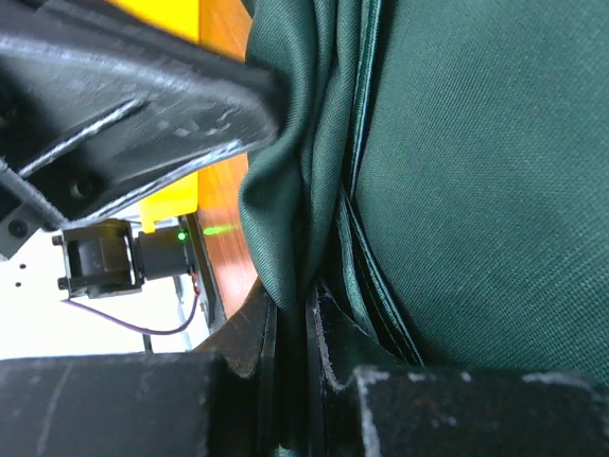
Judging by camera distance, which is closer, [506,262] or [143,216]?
[506,262]

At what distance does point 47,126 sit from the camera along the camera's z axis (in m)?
0.12

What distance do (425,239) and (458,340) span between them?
0.02 metres

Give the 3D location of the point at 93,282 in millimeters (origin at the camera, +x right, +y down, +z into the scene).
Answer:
(-225, 58, 441)

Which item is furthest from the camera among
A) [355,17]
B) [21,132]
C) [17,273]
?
[17,273]

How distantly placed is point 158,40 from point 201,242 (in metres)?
0.40

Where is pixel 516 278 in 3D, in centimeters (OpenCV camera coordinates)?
(3.7, 0.9, 7.3)

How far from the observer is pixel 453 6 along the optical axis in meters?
0.08

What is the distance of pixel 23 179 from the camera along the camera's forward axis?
0.12 meters

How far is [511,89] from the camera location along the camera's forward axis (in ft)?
0.22

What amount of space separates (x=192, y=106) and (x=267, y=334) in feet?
0.20

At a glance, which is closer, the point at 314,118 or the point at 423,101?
the point at 423,101

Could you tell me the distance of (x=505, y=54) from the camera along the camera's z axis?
0.223 feet

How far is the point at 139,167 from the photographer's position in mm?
125

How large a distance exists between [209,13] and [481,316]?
25.2 cm

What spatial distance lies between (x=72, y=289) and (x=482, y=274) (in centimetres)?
45.2

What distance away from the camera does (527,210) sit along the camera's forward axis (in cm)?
6.9

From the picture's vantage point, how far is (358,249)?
0.12 metres

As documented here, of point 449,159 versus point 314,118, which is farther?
point 314,118

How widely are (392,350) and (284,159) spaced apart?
2.31 inches

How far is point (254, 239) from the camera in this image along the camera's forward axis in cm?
11.4

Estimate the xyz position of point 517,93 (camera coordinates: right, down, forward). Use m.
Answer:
(0.034, -0.022, 0.067)

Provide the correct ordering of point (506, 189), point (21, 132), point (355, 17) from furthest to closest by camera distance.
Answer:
point (21, 132) → point (355, 17) → point (506, 189)
